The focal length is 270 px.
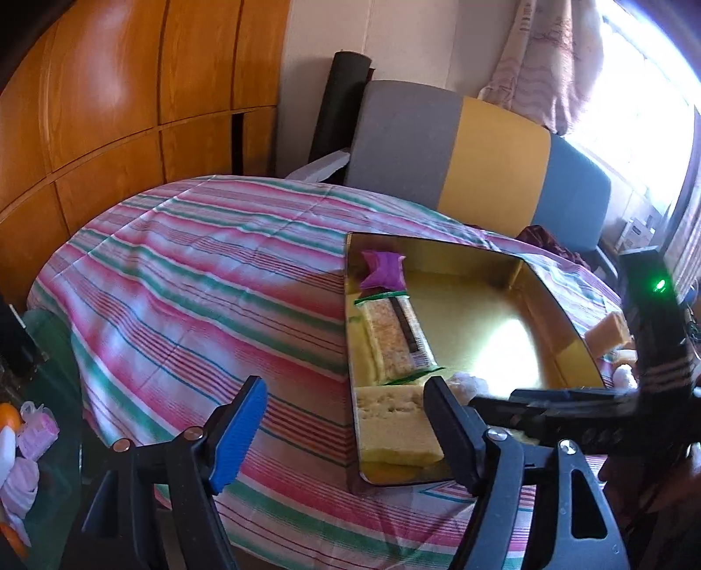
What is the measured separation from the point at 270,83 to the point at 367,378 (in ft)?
4.58

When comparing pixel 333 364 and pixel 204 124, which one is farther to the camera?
pixel 204 124

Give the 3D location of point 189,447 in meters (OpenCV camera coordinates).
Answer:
(-0.047, 0.043, 0.064)

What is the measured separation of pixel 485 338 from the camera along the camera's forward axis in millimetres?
285

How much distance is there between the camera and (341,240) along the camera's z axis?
0.40 metres

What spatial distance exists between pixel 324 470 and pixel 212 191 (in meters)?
0.58

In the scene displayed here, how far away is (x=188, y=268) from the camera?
31.9 cm

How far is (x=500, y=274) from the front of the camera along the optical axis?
35.9 cm

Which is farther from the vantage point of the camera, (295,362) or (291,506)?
(295,362)

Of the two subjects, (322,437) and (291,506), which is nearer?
(291,506)

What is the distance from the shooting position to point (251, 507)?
5.58 inches

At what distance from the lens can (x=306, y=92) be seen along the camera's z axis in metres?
1.02

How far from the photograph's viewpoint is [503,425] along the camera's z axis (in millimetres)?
115

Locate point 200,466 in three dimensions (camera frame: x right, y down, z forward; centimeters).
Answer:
(-4.2, 4.7, 6.1)

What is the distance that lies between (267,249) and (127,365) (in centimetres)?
24.5

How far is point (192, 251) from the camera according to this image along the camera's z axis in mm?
348

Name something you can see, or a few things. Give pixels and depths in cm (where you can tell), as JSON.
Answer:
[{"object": "yellow block", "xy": [609, 336]}, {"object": "pale cake slab", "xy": [394, 423], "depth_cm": 16.8}, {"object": "purple packet", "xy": [381, 268], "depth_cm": 30.5}, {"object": "wrapped snack bar", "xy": [397, 336], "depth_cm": 23.9}, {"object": "gold tray", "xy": [565, 347], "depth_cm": 24.6}, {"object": "striped cloth", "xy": [197, 272], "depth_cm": 31.6}]

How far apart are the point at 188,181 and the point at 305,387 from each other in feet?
2.13
